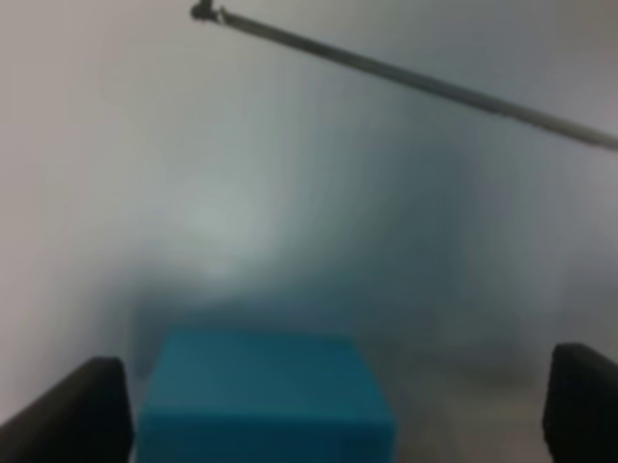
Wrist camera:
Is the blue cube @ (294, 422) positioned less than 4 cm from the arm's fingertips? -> Yes.
